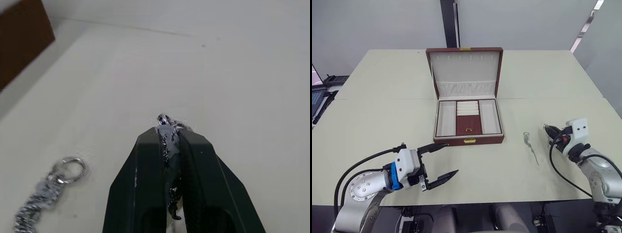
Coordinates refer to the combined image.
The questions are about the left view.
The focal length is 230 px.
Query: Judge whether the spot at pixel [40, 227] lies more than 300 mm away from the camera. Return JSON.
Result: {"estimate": false}
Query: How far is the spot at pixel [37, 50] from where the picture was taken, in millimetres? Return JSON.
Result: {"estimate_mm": 215}
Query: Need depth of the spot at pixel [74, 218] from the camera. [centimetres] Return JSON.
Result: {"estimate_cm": 11.5}
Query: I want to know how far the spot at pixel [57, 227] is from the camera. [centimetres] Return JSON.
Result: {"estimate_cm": 11.2}
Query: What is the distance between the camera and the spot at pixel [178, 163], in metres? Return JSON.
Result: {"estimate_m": 0.086}
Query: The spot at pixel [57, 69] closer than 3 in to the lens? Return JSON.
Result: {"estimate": false}
